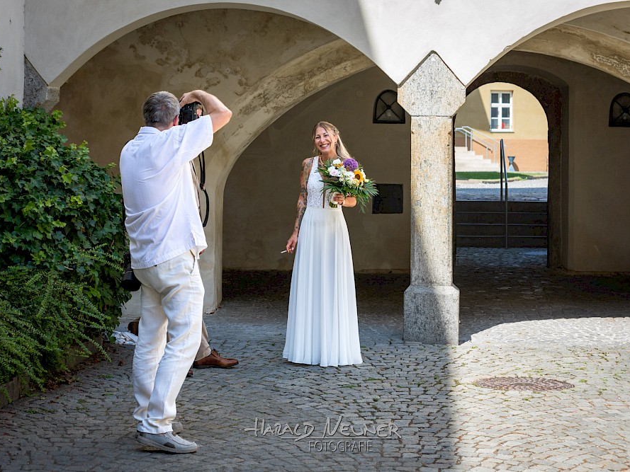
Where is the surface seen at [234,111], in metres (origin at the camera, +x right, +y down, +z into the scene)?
(-0.92, -1.42, 9.44)

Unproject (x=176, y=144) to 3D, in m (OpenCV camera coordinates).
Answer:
(-0.70, -0.47, 4.22)

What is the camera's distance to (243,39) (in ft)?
30.0

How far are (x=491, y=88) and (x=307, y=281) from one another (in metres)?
26.0

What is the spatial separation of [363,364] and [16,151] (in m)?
3.20

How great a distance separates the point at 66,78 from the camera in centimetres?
815

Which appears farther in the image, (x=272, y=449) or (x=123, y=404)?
(x=123, y=404)

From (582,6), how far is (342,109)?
19.3 ft

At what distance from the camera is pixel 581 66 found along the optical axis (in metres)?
12.9

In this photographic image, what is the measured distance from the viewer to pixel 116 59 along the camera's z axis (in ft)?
30.5

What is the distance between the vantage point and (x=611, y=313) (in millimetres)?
9428

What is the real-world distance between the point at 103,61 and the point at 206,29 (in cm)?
124

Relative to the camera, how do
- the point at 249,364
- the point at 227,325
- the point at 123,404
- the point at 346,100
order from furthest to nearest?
the point at 346,100 → the point at 227,325 → the point at 249,364 → the point at 123,404

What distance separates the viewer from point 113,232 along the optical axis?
21.7 feet

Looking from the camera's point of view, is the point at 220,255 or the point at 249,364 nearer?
the point at 249,364

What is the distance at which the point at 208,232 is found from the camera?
9630 mm

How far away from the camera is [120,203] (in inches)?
270

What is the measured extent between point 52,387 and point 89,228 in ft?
4.33

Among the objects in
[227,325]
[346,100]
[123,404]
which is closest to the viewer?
[123,404]

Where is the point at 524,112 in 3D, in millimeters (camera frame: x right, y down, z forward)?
(7933, -4664, 31236)

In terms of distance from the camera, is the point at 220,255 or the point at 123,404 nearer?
the point at 123,404

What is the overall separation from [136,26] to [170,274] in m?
4.50

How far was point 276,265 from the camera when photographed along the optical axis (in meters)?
13.2
